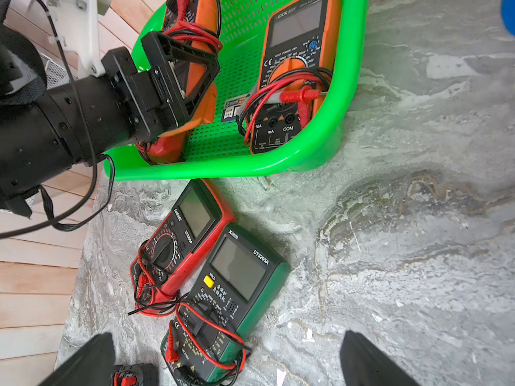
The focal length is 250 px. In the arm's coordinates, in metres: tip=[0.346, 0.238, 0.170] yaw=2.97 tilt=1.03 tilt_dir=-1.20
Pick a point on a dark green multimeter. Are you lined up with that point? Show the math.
Dark green multimeter: at (244, 272)
Where the gripper would land if lowered vertically: (353, 327)
Error right in the image: about -0.091 m
Error up in the image: about 0.046 m
Image right, in the arm's axes = (cos(yaw), sin(yaw)) = (cos(2.97), sin(2.97)) = (-0.985, 0.171)
Image up, in the arm's axes = (-sin(yaw), cos(yaw)) = (-0.171, -0.985)
Move = error right * image right + error up * image up = -0.091 * (-0.985, 0.171) + 0.046 * (-0.171, -0.985) = (0.082, -0.061) m
New position = tip + move = (0.346, 0.238) + (0.082, -0.061) = (0.428, 0.177) m
Distance to move = sqrt(0.082^2 + (-0.061)^2) = 0.102 m
Lined up (within 0.02 m)? 0.102 >= 0.02, so no
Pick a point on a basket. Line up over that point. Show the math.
Basket: at (306, 156)
Where the gripper would land if lowered vertically: (353, 327)
Error right in the image: about 0.012 m, after correcting for the viewing angle (in raw pixels, the point is left of the landing spot)
Error up in the image: about 0.107 m
Image right, in the arm's axes = (cos(yaw), sin(yaw)) = (cos(2.97), sin(2.97)) = (-0.985, 0.171)
Image up, in the arm's axes = (-sin(yaw), cos(yaw)) = (-0.171, -0.985)
Move = error right * image right + error up * image up = 0.012 * (-0.985, 0.171) + 0.107 * (-0.171, -0.985) = (-0.030, -0.103) m
New position = tip + move = (0.346, 0.238) + (-0.030, -0.103) = (0.316, 0.135) m
Distance to move = sqrt((-0.030)^2 + (-0.103)^2) = 0.107 m
Lined up to begin with (within 0.02 m)? 0.107 >= 0.02, so no
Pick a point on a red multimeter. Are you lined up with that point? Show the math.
Red multimeter: at (171, 254)
Where the gripper would land if lowered vertically: (353, 327)
Error right in the image: about -0.211 m
Error up in the image: about 0.076 m
Image right, in the arm's axes = (cos(yaw), sin(yaw)) = (cos(2.97), sin(2.97)) = (-0.985, 0.171)
Image up, in the arm's axes = (-sin(yaw), cos(yaw)) = (-0.171, -0.985)
Move = error right * image right + error up * image up = -0.211 * (-0.985, 0.171) + 0.076 * (-0.171, -0.985) = (0.195, -0.111) m
New position = tip + move = (0.346, 0.238) + (0.195, -0.111) = (0.541, 0.127) m
Distance to move = sqrt(0.195^2 + (-0.111)^2) = 0.224 m
Lined up (within 0.02 m)? 0.224 >= 0.02, so no
